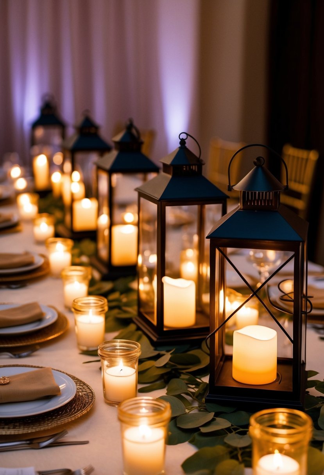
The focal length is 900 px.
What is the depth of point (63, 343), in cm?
163.6
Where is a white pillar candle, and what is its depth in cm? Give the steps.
Position in the image: (255, 354)
Endpoints: (254, 384), (255, 325)
Span in the image = √((255 - 254)² + (384 - 325)²) = 59 px
Real span ≈ 8.9 cm
Depth = focal length · real span / span in the image = 900 · 8.9 / 59 = 135.8 cm
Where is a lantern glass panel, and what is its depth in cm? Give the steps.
Position in the image: (147, 259)
Endpoints: (146, 199), (152, 322)
Span in the image = √((152 - 146)² + (322 - 199)²) = 123 px
Real span ≈ 23.3 cm
Depth = focal length · real span / span in the image = 900 · 23.3 / 123 = 170.5 cm
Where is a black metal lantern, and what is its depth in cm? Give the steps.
Position in the image: (257, 298)
Endpoints: (253, 410), (259, 145)
Span in the image = √((259 - 253)² + (410 - 145)²) = 265 px
Real span ≈ 40.0 cm
Depth = focal length · real span / span in the image = 900 · 40.0 / 265 = 135.8 cm
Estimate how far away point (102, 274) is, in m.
2.009
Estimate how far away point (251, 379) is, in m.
1.368
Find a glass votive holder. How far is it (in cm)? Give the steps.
Position in the image: (119, 369)
Endpoints: (117, 405), (120, 340)
Span in the image = √((120 - 117)² + (405 - 340)²) = 65 px
Real span ≈ 10.1 cm
Depth = focal length · real span / span in the image = 900 · 10.1 / 65 = 139.8 cm
